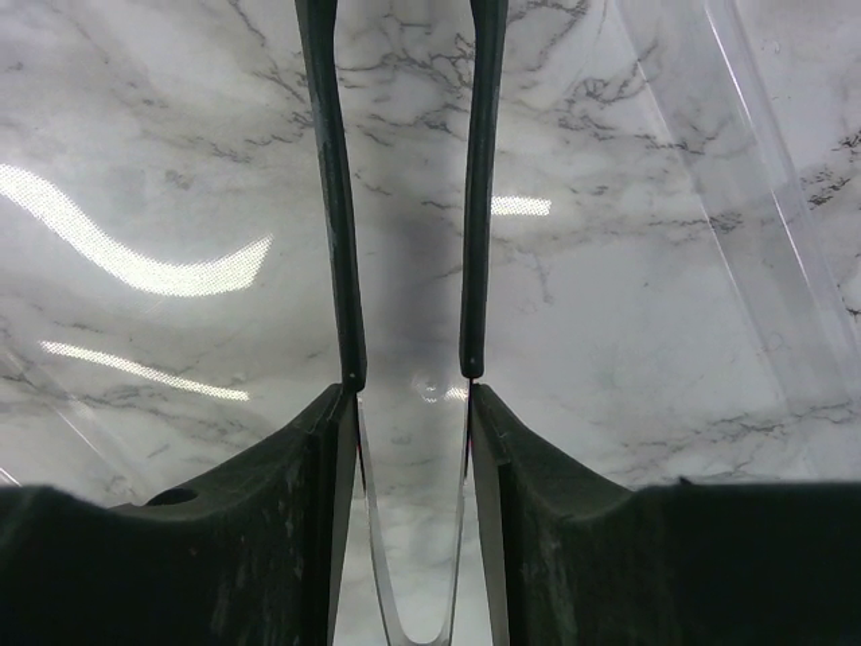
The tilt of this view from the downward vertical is 18°.
